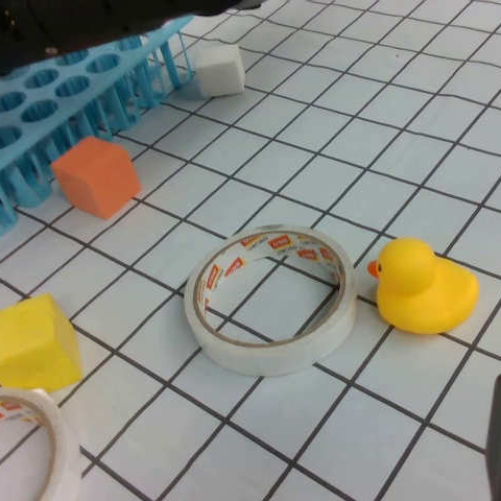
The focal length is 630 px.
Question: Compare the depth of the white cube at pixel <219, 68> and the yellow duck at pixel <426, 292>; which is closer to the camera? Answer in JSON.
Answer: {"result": "yellow duck"}

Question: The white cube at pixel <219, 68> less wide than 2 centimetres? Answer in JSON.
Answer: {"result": false}

